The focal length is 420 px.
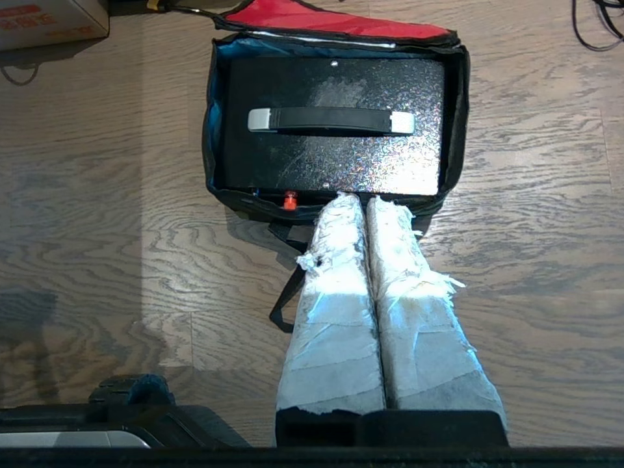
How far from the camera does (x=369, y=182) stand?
476 mm

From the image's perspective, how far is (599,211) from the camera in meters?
0.571

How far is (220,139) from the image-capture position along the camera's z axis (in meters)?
0.508

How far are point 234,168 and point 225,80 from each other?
112 millimetres

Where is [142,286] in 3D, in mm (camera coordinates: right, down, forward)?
(-263, 82, 658)

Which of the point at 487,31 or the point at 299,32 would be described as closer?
the point at 299,32

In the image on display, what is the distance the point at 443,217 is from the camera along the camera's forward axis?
60.3 cm

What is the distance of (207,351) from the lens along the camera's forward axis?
24.90 inches

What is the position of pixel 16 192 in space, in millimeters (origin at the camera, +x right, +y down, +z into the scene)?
(-489, -68, 708)

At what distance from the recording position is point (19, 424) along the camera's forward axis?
1.341 feet

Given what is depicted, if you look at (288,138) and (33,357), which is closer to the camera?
(288,138)

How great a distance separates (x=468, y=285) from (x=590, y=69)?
365mm

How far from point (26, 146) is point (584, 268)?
0.891 metres

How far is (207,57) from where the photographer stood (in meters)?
0.683

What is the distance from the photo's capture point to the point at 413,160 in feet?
1.547

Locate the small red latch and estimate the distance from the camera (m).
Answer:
(290,201), 0.505 m

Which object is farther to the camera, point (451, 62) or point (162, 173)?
point (162, 173)

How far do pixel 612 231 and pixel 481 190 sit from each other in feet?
0.612
